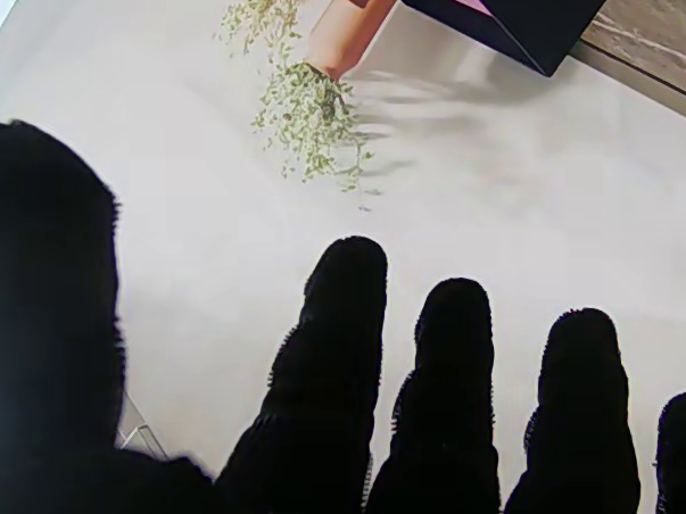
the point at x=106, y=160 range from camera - 36.6 inches
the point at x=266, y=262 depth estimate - 29.6 inches
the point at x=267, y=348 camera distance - 28.9 inches
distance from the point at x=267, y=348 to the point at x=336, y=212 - 6.9 inches
